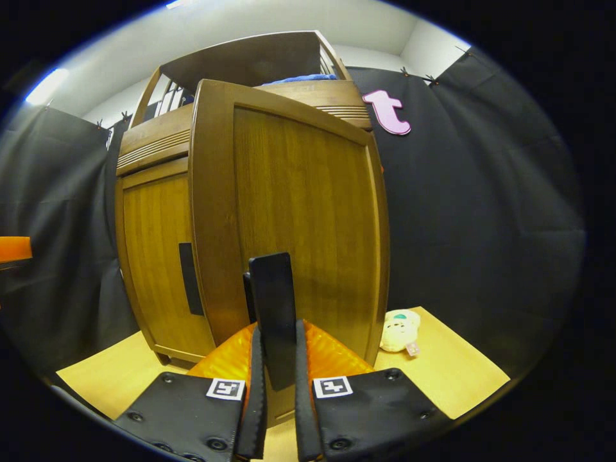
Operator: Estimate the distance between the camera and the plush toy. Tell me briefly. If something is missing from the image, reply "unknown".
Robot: It's about 539 millimeters away.
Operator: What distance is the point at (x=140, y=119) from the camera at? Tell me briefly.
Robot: I'd estimate 364 millimeters.
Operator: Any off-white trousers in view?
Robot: no
